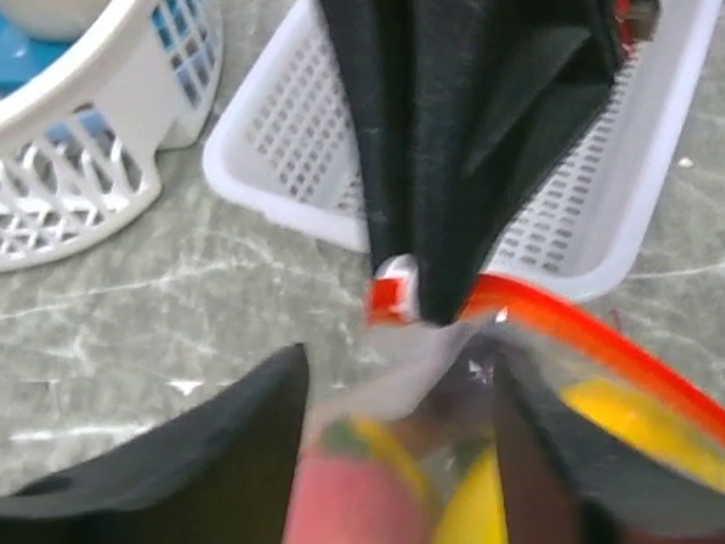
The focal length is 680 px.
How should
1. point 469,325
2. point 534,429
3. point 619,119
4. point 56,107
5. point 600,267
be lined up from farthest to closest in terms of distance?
1. point 619,119
2. point 56,107
3. point 600,267
4. point 469,325
5. point 534,429

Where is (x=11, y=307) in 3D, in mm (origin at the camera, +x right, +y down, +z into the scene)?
(-263, 27, 535)

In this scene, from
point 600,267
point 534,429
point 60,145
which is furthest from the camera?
point 60,145

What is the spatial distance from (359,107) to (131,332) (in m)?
0.390

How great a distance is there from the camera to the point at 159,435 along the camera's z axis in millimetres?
98

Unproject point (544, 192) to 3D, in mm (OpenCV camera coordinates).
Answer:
(131, -57, 481)

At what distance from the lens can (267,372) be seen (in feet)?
0.421

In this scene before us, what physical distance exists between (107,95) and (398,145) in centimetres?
35.0

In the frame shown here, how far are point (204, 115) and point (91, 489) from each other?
1.722ft

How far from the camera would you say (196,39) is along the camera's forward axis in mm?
537

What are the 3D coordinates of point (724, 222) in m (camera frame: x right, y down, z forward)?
(0.247, -0.034, 0.446)

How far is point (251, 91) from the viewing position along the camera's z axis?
1.453 feet

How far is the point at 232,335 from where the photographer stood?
48.3 centimetres

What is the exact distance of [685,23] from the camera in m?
0.417

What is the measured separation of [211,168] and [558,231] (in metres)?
0.233

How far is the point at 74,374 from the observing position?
49.6 centimetres

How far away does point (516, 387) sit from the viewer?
4.64 inches

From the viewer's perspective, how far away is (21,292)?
0.540 m

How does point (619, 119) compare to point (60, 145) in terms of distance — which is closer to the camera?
point (60, 145)

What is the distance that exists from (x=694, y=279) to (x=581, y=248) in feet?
0.251

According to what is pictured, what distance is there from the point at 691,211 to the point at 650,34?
323mm

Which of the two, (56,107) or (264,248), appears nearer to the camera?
(56,107)
